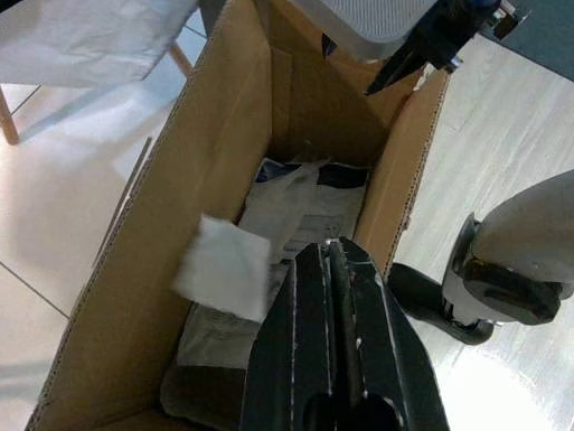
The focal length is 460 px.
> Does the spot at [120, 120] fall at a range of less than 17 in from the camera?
No.
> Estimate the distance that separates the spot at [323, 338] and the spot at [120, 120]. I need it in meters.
Best guess: 0.83 m.
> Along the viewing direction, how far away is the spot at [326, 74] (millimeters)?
495 mm.
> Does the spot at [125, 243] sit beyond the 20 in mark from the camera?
No.
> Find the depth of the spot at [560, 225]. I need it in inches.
11 in from the camera.
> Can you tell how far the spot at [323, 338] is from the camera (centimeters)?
7 cm from the camera.
